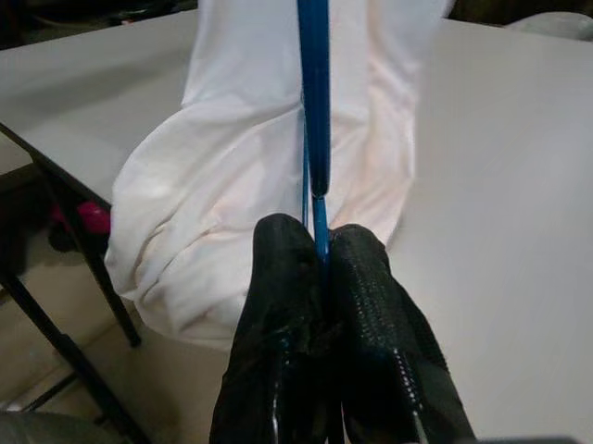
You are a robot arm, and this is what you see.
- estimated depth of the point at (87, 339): 34.7 in
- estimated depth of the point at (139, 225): 8.6 in
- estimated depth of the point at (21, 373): 32.7 in
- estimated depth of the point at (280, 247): 3.1 in
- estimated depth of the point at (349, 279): 2.8 in
